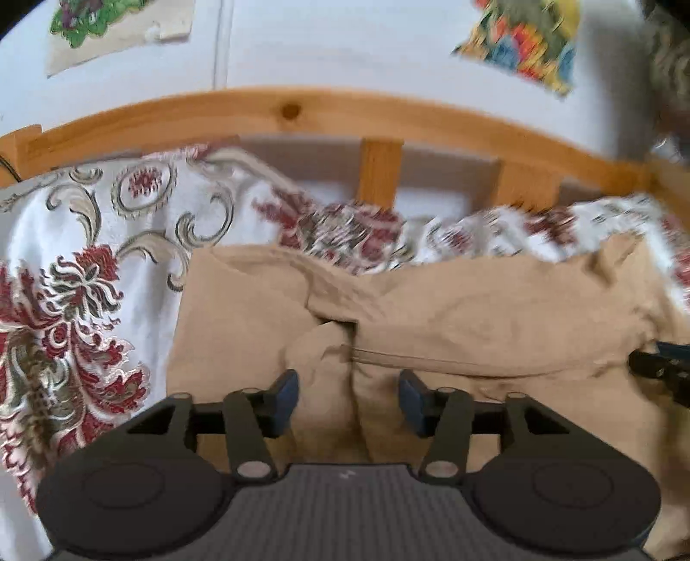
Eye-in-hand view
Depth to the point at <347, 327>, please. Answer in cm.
The point at <347, 327> sits about 19.6 cm away.
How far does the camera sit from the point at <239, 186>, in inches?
It's about 11.5 in away.
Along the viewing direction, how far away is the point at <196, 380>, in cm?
Depth: 18.1 cm.
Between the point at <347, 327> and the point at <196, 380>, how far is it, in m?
Approximately 0.103 m.
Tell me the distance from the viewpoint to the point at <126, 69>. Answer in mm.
263 mm or so.
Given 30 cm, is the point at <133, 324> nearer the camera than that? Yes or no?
Yes.
